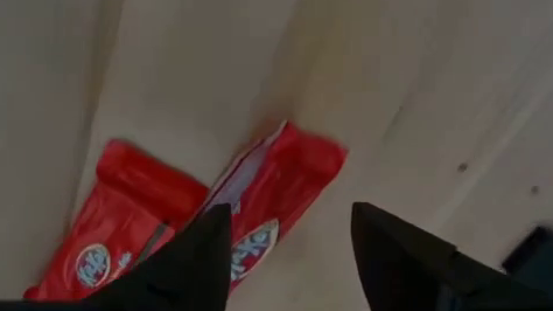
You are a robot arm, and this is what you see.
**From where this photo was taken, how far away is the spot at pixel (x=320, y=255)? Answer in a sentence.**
The depth of the spot at pixel (x=320, y=255) is 16 centimeters.

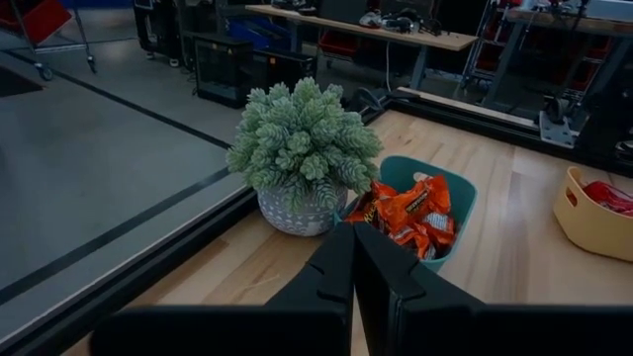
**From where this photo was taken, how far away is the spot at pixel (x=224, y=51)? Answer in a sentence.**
The depth of the spot at pixel (x=224, y=51) is 263 centimeters.

